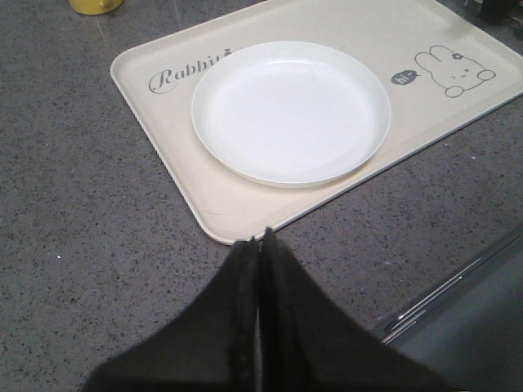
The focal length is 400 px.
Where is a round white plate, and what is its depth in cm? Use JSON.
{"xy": [289, 113], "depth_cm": 38.7}
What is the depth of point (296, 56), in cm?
42.6
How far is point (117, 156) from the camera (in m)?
0.365
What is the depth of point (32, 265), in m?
0.304
